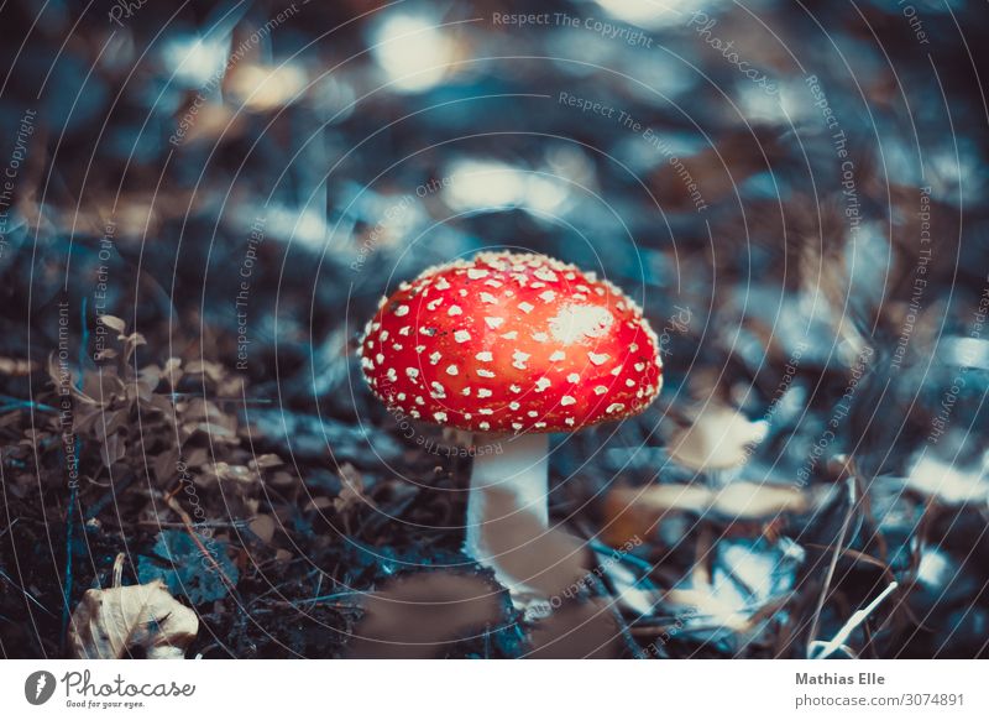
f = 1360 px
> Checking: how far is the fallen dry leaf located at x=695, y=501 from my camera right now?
Roughly 17.7 in from the viewpoint.
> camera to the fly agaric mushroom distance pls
16.5 in.
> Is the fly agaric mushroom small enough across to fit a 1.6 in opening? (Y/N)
N
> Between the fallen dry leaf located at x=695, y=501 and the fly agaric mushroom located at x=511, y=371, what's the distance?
That's roughly 3.2 in.
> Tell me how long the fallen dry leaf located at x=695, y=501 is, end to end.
2.7 in, roughly.
